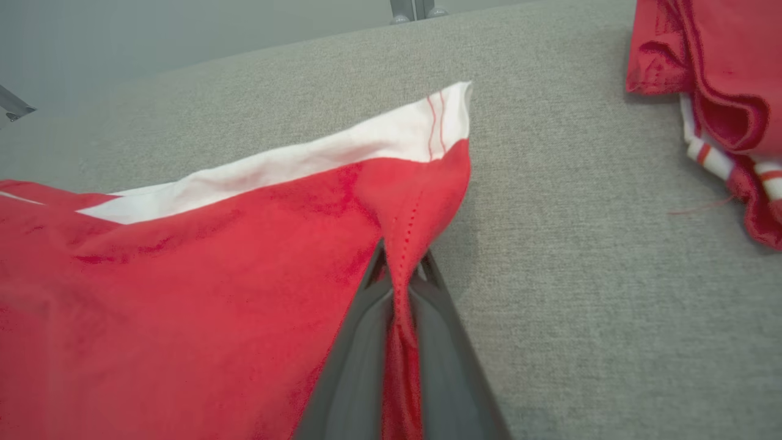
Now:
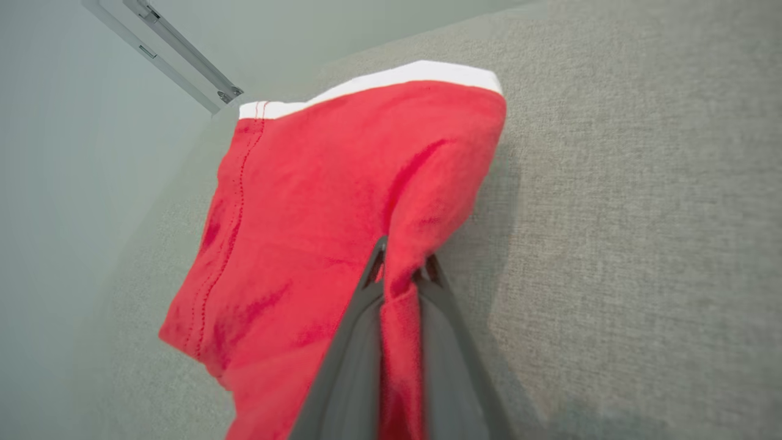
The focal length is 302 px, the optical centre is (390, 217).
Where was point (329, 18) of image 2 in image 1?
[142, 34]
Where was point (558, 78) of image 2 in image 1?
[290, 102]
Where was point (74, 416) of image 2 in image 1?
out of view
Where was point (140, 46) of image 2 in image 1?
out of view
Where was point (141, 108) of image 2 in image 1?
out of view
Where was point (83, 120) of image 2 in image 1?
out of view
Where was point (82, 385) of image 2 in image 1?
out of view
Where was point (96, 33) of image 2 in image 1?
out of view
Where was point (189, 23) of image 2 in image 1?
out of view
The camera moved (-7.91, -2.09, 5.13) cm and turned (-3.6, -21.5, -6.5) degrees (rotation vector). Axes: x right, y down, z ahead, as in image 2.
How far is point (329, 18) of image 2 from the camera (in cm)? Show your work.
In image 1: (142, 34)
Lens distortion: too large to triangulate
Depth by eye ~ 63.2 cm
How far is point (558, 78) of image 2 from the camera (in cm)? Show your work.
In image 1: (290, 102)
Lens distortion: small
Without the rotation = (290, 102) rotated by (3.6, 21.5, 6.5) degrees = (420, 81)
Disparity in x = 420 - 558 = -138 px
Pixels from centre = 420 - 390 = 30 px
Depth = (focal length * move right - pixels from centre * move ahead) / disparity = (302 * (-7.91) - 30 * 5.13) / (-138) = (-2388.82 - 153.9) / (-138) = -2542.72 / (-138) = 18.4 cm
